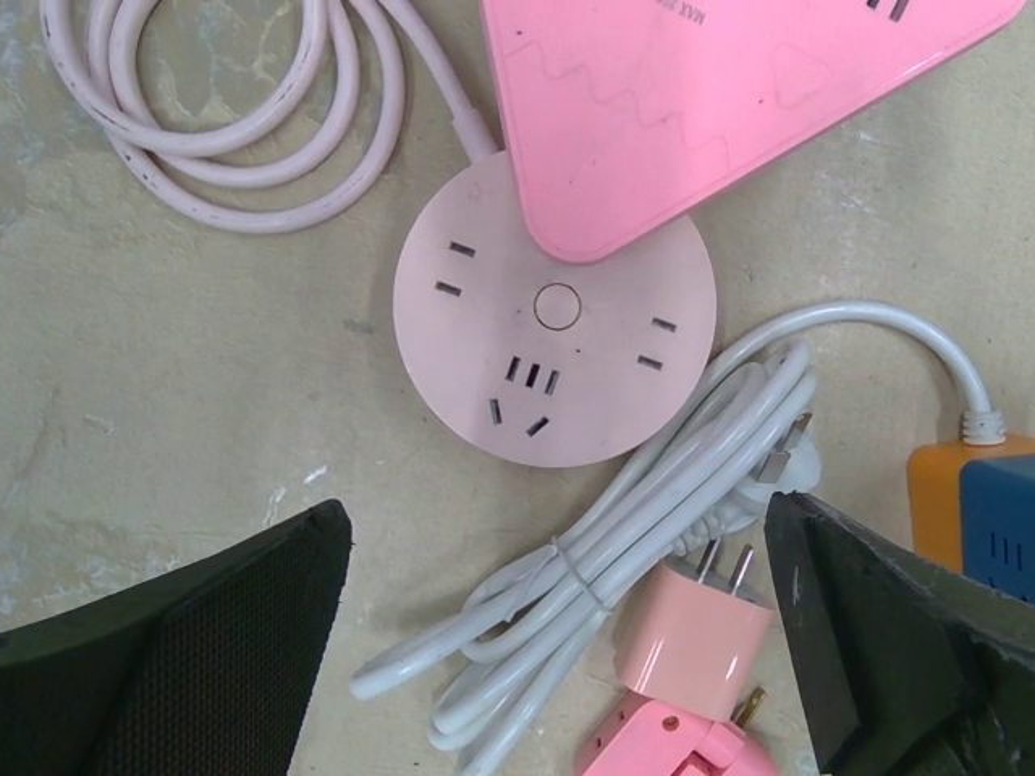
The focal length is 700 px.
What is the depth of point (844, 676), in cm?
11.8
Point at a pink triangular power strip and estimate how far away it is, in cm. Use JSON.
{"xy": [663, 92], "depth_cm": 15.7}
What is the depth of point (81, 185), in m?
0.23
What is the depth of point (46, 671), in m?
0.07
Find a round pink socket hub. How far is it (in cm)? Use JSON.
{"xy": [553, 351], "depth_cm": 21.6}
